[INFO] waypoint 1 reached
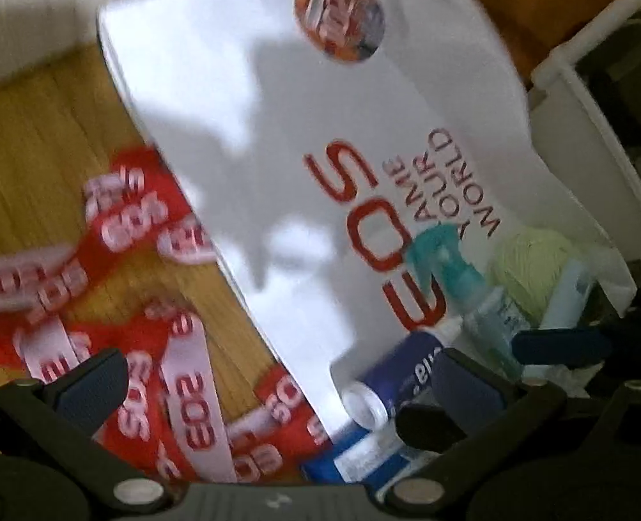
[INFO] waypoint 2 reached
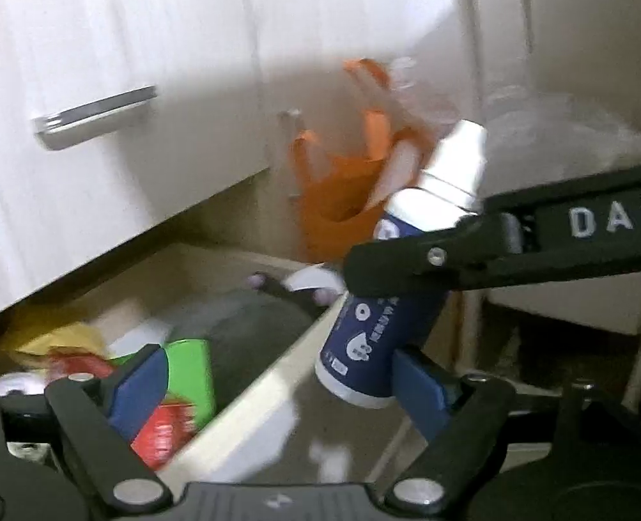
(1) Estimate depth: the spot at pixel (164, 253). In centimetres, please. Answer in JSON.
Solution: {"estimate_cm": 53.0}
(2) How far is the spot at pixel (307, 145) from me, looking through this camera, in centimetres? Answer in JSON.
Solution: {"estimate_cm": 47.6}
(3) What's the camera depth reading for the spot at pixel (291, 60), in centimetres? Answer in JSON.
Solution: {"estimate_cm": 47.5}
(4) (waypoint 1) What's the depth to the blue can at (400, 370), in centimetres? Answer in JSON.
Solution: {"estimate_cm": 30.0}
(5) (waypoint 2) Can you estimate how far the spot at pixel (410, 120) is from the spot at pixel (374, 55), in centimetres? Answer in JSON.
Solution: {"estimate_cm": 19.5}
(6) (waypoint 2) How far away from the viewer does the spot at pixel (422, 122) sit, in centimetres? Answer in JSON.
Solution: {"estimate_cm": 50.6}
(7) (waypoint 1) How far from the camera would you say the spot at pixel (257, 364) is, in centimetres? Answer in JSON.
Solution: {"estimate_cm": 30.2}
